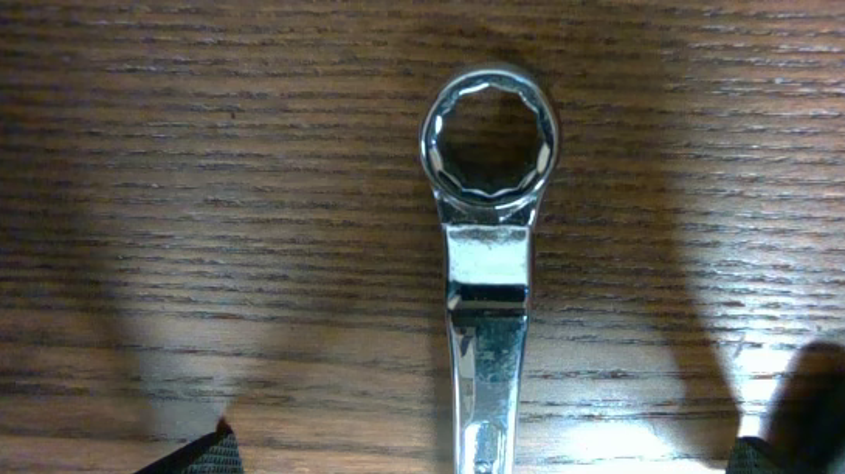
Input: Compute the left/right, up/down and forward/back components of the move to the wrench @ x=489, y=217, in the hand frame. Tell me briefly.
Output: Estimate: 0.1 centimetres right, 4.9 centimetres up and 0.4 centimetres back.
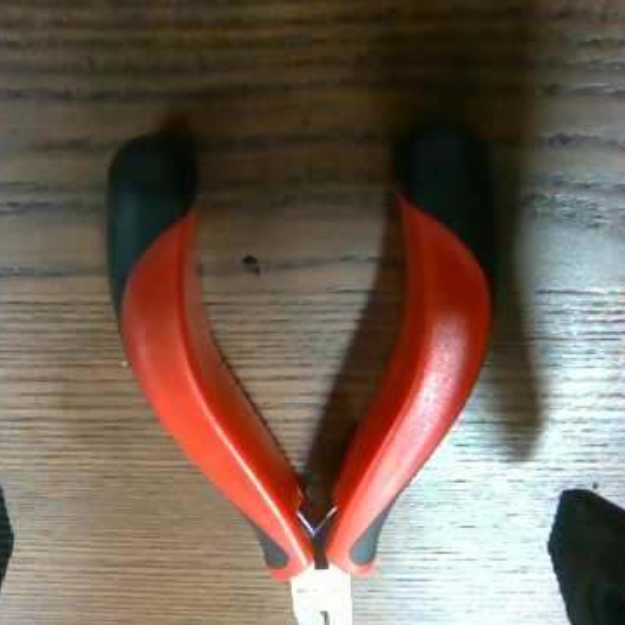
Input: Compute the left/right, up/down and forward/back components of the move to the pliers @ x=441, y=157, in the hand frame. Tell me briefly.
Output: Estimate: 1.8 centimetres right, 6.1 centimetres up and 0.7 centimetres back.
